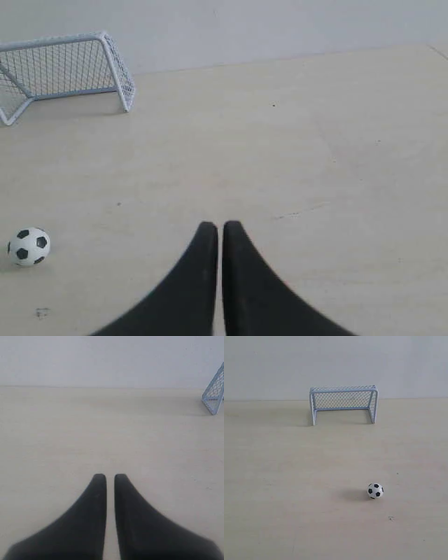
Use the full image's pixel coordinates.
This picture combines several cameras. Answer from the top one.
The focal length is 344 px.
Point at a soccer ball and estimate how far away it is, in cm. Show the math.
Location: (28, 246)
Endpoints: (16, 234), (42, 260)
Size in the image = sqrt((42 - 16)^2 + (260 - 234)^2) = 37 px
Physical size ≈ 3.4 cm
Depth = focal length * physical size / size in the image = 344 * 3.4 / 37 = 31.6 cm
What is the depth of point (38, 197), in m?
0.41
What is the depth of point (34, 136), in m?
0.53
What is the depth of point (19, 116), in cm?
59.4
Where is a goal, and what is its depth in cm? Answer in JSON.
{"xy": [64, 70], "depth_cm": 63.9}
